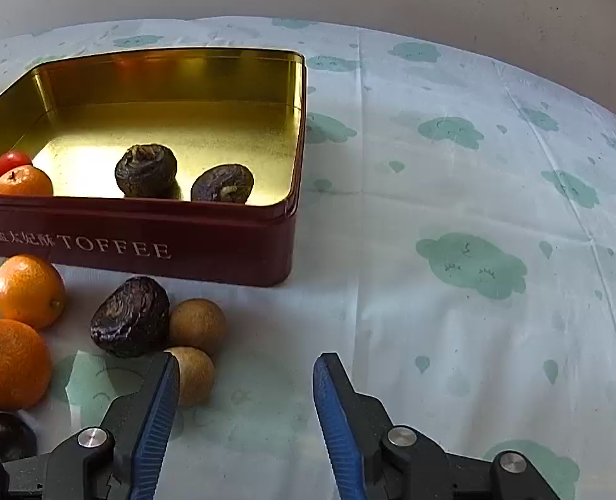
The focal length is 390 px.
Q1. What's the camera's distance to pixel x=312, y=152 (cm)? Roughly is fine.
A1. 26 centimeters.

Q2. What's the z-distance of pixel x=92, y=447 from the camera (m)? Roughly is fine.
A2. 0.06 meters.

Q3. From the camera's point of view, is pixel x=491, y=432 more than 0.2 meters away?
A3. No.

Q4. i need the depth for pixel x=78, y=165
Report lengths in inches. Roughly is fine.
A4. 9 inches.

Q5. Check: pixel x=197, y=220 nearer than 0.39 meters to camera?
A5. Yes.

